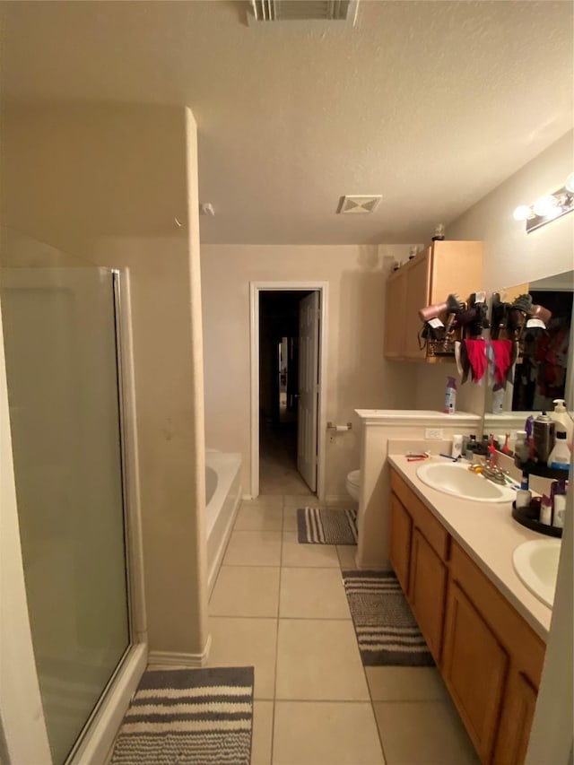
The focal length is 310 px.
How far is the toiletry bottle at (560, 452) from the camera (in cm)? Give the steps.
Edge pixels: (564, 430), (557, 469)
Actual size ~ 15.6 cm
Size in the image = sqrt((564 - 557)**2 + (469 - 430)**2) = 40 px
Distance = focal length * actual size / size in the image = 310 * 15.6 / 40 = 120.9 cm
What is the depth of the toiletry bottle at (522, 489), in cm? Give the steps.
Edge pixels: (527, 474), (521, 508)
Actual size ~ 14.1 cm
Size in the image = sqrt((527 - 521)**2 + (508 - 474)**2) = 35 px
Distance = focal length * actual size / size in the image = 310 * 14.1 / 35 = 124.9 cm
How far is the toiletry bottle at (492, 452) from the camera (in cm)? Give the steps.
Edge pixels: (492, 434), (492, 466)
Actual size ~ 18.0 cm
Size in the image = 466 - 434 = 32 px
Distance = focal length * actual size / size in the image = 310 * 18.0 / 32 = 174.4 cm
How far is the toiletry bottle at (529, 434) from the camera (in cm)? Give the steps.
Edge pixels: (530, 415), (529, 457)
Actual size ~ 17.8 cm
Size in the image = sqrt((530 - 529)**2 + (457 - 415)**2) = 42 px
Distance = focal length * actual size / size in the image = 310 * 17.8 / 42 = 131.4 cm
